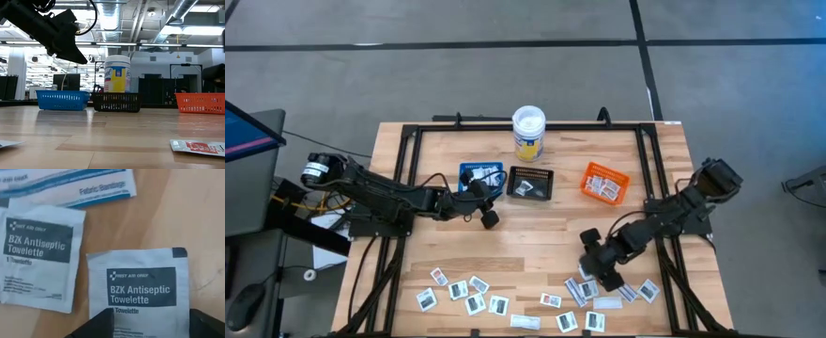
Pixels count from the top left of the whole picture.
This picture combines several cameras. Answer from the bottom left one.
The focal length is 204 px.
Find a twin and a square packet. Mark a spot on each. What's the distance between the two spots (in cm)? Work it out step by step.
Twin: pixel (34, 256), depth ≈ 10.0 cm
Square packet: pixel (141, 299), depth ≈ 10.0 cm
Offset in the image plane ≈ 5.7 cm
Depth offset = 10.0 - 10.0 = 0.0 cm
Total distance = √(offset in the image plane² + depth offset²) = √(5.7² + 0.0²) = 5.7 cm
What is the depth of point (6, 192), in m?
0.10
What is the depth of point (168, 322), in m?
0.10
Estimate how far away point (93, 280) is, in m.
0.10
